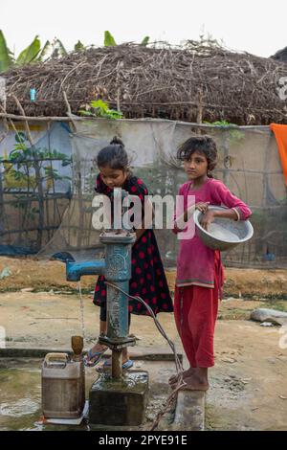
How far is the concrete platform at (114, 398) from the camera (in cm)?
263.7
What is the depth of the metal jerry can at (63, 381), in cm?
268.6
